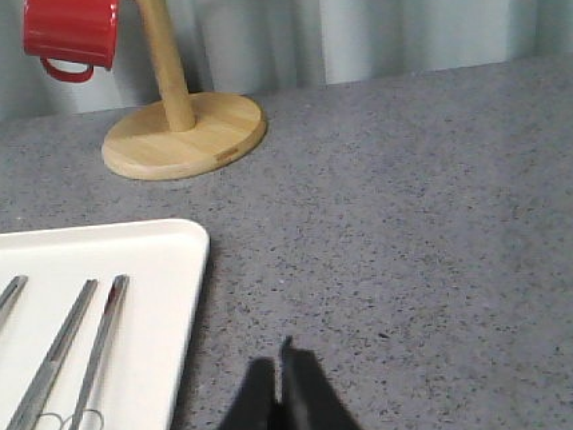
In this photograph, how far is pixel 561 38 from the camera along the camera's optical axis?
2.096ft

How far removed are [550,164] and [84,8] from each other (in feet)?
1.197

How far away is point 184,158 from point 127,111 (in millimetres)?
155

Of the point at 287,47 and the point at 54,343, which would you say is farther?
the point at 287,47

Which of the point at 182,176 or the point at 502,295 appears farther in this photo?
the point at 182,176

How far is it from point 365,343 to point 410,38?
0.375 m

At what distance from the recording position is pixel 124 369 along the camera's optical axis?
371 millimetres

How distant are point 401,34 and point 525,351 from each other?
0.382m

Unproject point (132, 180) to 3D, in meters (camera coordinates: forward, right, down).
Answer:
(0.546, -0.128, -0.028)

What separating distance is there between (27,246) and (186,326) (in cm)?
17.3

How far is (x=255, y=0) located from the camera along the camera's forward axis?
618 millimetres

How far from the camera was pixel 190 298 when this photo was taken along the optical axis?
0.394 metres

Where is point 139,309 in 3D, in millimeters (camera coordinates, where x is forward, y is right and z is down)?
(410, -92, 59)

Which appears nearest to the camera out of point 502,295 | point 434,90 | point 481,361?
point 481,361

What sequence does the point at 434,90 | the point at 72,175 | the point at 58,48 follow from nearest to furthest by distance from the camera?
the point at 58,48 → the point at 72,175 → the point at 434,90

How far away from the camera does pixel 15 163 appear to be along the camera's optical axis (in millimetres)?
600

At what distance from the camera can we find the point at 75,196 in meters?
0.537

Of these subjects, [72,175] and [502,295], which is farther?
[72,175]

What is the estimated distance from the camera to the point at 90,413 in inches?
13.76

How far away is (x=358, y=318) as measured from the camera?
381 millimetres

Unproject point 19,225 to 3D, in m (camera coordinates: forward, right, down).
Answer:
(0.512, -0.209, 0.008)

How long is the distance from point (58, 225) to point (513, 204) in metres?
0.335

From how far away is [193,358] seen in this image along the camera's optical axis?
14.66 inches
